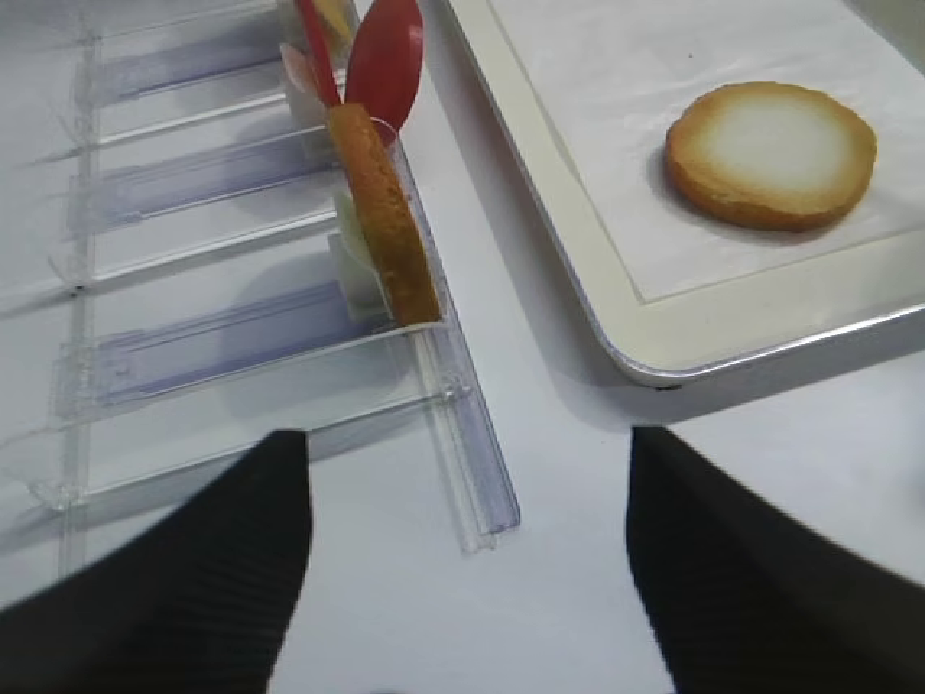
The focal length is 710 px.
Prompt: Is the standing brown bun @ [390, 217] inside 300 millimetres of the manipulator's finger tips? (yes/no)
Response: Yes.

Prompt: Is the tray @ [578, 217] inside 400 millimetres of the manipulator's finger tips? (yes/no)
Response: Yes.

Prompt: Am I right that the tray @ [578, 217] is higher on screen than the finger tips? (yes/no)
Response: Yes.

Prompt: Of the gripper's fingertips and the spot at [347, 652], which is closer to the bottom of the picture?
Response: The spot at [347, 652].

